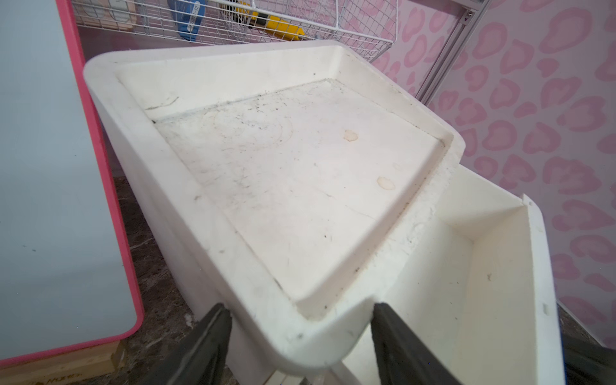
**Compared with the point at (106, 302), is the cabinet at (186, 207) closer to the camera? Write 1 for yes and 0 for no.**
1

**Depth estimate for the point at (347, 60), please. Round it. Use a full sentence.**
Relative to the camera, the point at (347, 60) sits at a depth of 0.26 m.

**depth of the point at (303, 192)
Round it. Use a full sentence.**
The point at (303, 192) lies at roughly 0.14 m from the camera.

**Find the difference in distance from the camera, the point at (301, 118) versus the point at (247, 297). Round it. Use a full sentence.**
The range offset of the point at (301, 118) beyond the point at (247, 297) is 0.13 m.

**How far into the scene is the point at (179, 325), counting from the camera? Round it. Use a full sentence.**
The distance between the camera and the point at (179, 325) comes out to 0.28 m.

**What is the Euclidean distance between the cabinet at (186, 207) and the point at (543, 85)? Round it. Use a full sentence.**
The estimated distance from the point at (543, 85) to the cabinet at (186, 207) is 0.73 m.

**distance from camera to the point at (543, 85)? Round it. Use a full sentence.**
From the look of it, the point at (543, 85) is 0.47 m from the camera.

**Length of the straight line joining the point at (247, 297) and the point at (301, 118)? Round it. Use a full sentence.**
In the real scene, the point at (247, 297) and the point at (301, 118) are separated by 0.16 m, point to point.

